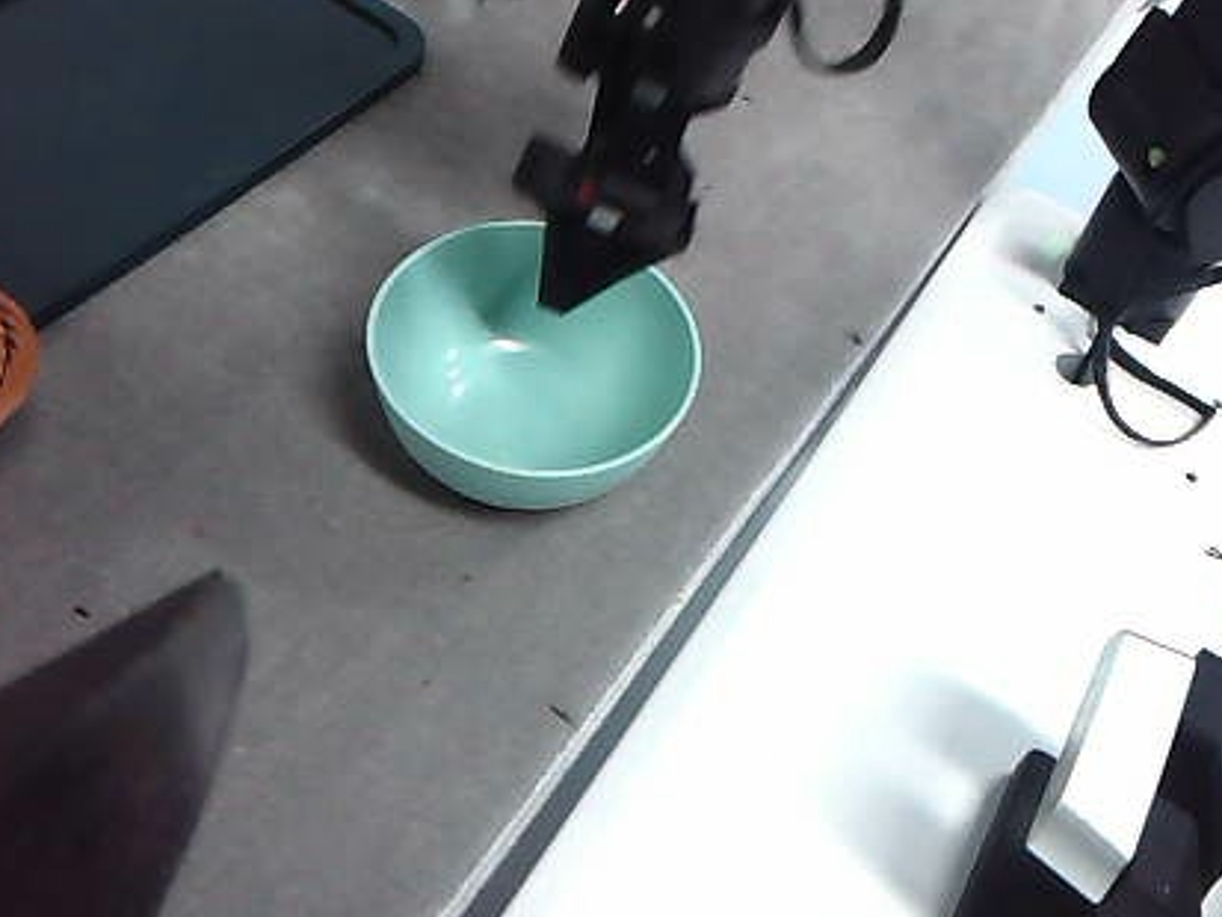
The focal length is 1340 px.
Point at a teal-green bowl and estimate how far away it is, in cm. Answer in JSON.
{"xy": [531, 409], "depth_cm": 53.5}
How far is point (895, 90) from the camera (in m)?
0.736
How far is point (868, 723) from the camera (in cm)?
47.7
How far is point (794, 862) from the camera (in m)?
0.438
